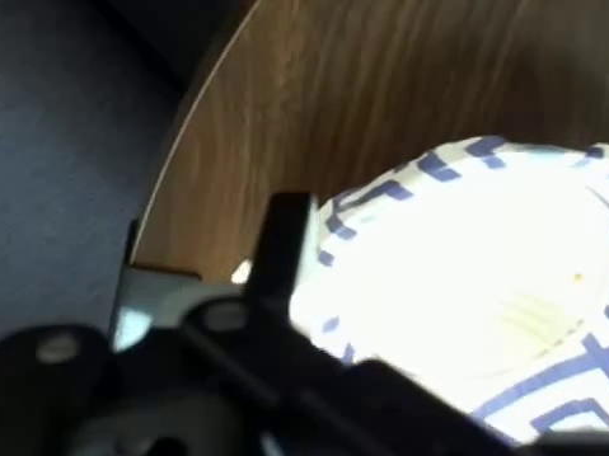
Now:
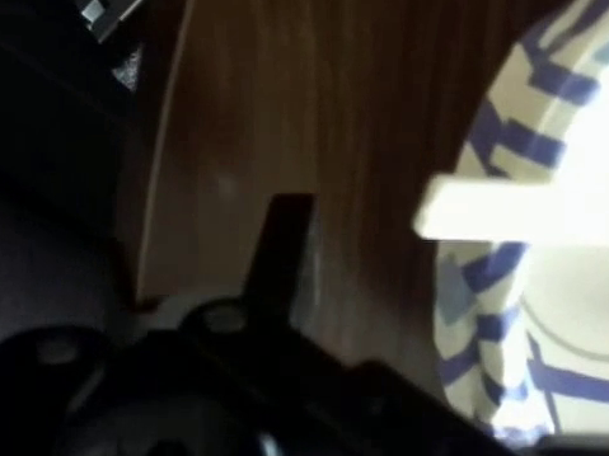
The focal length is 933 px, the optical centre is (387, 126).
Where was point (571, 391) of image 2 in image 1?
hidden
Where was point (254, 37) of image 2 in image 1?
[215, 149]
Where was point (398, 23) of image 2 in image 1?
[299, 157]
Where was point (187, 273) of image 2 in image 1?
[160, 255]
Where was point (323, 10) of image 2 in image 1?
[256, 143]
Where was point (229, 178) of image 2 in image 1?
[190, 214]
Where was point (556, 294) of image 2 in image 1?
[379, 325]
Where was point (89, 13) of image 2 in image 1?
out of view
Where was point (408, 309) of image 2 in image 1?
hidden
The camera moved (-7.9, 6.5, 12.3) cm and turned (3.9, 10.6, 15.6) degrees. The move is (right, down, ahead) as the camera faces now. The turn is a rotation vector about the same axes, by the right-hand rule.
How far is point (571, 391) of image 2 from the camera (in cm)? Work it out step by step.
In image 1: hidden, so can't triangulate
Estimated depth ≈ 20.3 cm
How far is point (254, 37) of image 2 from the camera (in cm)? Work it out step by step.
In image 1: (215, 149)
Lens distortion: small
Without the rotation = (215, 149) rotated by (-3.9, -10.6, -15.6) degrees = (51, 288)
Parallax in y = 288 − 37 = 251 px
Pixels from centre = 288 − 126 = 162 px
Depth = (focal length × move down − pixels from centre × move ahead) / parallax = (933 × 6.5 − 162 × 12.3) / 251 = (6064.5 − 1992.6) / 251 = 4071.9 / 251 = 16.2 cm
